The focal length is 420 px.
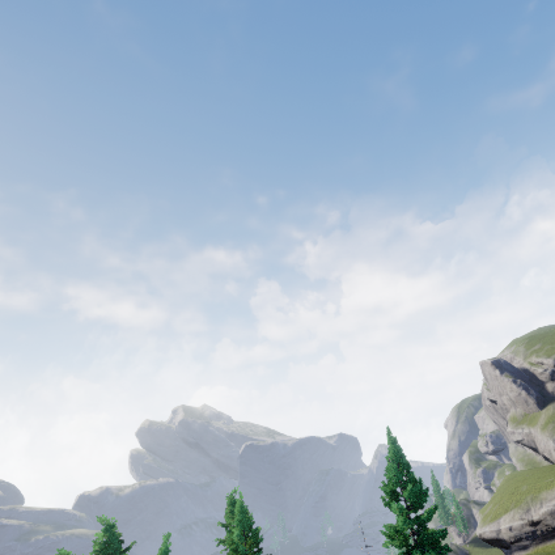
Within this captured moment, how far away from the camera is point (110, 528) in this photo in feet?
122

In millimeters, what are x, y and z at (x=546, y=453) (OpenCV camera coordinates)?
(42753, 28111, 59421)

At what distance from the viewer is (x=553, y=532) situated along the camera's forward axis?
143ft

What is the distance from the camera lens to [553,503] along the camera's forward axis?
146 feet

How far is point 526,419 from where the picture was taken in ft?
222

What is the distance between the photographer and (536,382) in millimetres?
70674

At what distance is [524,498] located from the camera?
158 ft

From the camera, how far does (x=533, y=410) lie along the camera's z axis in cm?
6710

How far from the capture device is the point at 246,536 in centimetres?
4092

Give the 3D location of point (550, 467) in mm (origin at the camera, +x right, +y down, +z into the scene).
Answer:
(40020, 28042, 54548)

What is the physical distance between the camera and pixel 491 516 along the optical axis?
51.2m
